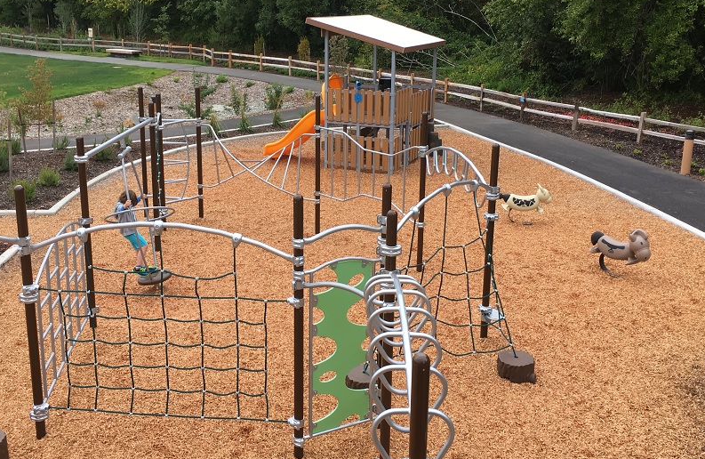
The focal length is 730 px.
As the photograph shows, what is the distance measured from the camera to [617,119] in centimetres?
2126

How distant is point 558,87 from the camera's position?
90.4 ft

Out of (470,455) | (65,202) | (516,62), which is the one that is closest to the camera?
(470,455)

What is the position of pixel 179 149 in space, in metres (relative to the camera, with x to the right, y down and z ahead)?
(-4.07, -1.87, 16.92)

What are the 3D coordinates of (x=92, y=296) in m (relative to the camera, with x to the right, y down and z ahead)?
(-2.95, 0.76, 8.18)

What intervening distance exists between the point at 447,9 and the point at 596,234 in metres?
29.7

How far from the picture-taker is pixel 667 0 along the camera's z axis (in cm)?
2193

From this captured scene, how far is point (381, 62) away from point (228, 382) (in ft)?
96.2

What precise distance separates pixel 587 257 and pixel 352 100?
21.1 ft

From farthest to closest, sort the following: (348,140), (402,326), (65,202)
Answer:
(348,140), (65,202), (402,326)

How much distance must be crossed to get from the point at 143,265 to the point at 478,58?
85.5ft

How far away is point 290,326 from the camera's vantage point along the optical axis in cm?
829

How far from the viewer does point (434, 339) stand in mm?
4883

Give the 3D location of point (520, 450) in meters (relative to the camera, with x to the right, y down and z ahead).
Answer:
(1.38, 1.81, 6.10)

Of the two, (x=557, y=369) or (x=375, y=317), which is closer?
(x=375, y=317)

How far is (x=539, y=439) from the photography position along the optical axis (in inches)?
246

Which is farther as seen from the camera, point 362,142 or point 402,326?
point 362,142

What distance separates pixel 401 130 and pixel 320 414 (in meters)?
10.2

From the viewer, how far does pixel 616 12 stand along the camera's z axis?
22.1m

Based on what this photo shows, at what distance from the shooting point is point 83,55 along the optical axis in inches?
1597

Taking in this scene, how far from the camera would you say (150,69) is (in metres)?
32.8

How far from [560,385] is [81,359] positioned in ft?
15.8

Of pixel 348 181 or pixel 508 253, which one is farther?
pixel 348 181
